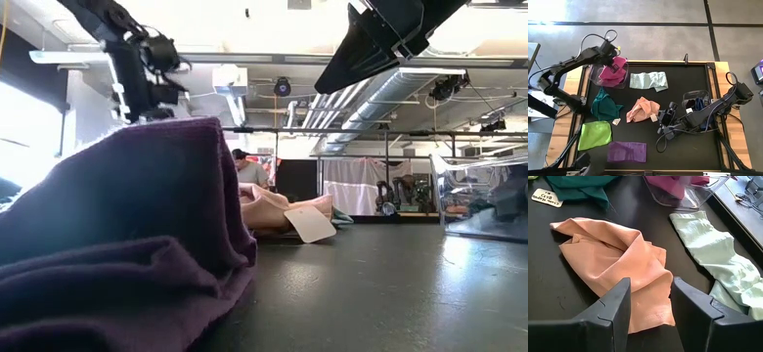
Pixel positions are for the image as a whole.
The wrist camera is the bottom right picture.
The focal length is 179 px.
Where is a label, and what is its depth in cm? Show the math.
Position in the image: (546, 197)
Edge pixels: (533, 193), (562, 201)
Size in pixels = √((562 - 533)² + (201 - 193)²) = 30 px
Physical size ≈ 5.0 cm
Depth = focal length · physical size / size in pixels = 179 · 5.0 / 30 = 29.8 cm
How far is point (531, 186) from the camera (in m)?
0.318
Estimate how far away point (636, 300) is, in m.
0.225
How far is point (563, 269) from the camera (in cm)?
25.1
